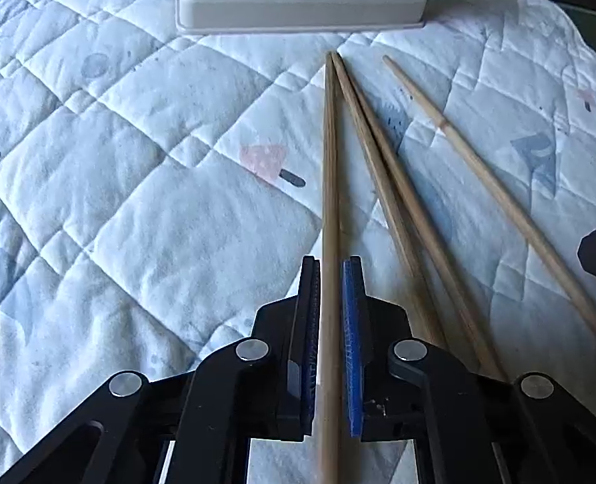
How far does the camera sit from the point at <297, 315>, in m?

0.098

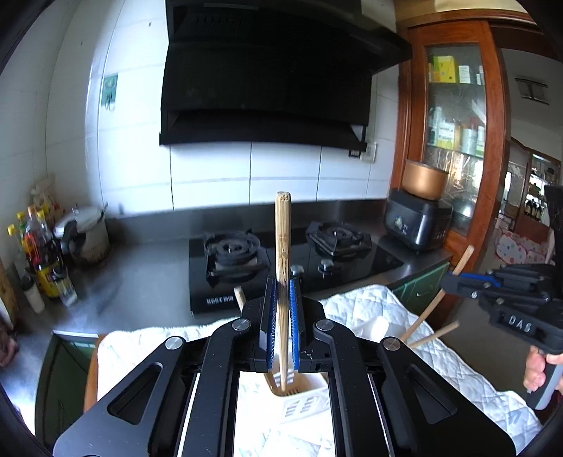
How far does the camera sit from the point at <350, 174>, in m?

1.076

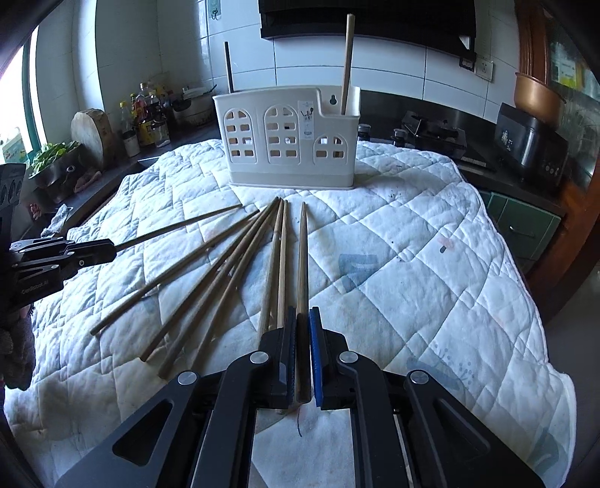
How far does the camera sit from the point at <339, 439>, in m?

0.109

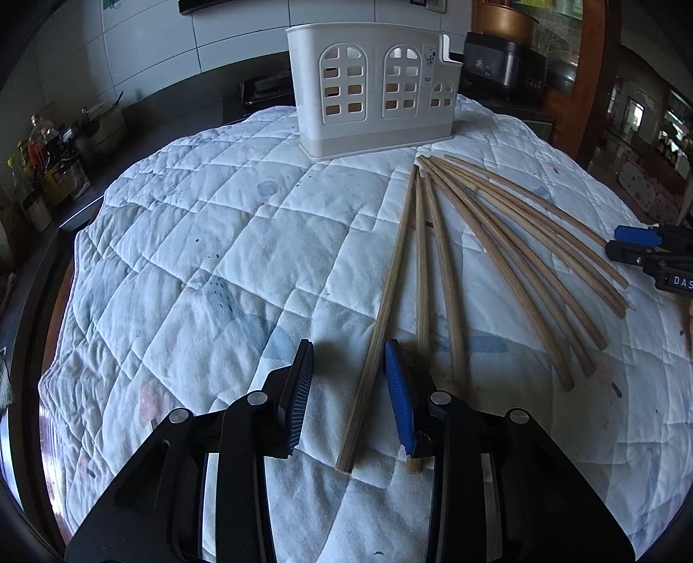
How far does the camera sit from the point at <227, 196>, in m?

0.223

